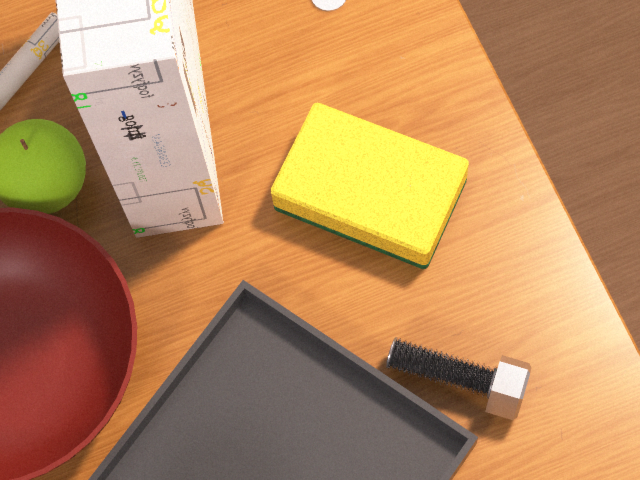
is the camera less than 1200mm away from the sponge located at column 370, row 185
True or false?
true
what depth is the point at column 492, row 447 at
approx. 831mm
Next, the distance between the bolt located at column 492, row 382 and the sponge located at column 370, row 185.
approx. 142mm
camera to the bolt located at column 492, row 382 distance pls
approx. 820mm
How far from the camera would you say the point at column 429, row 307 is?
approx. 864mm
Depth of the point at column 2, row 331 from the viewer?
approx. 868mm
The point at column 517, row 84 vs the point at column 547, row 346: is the first one farther from the camera? True or false?
true
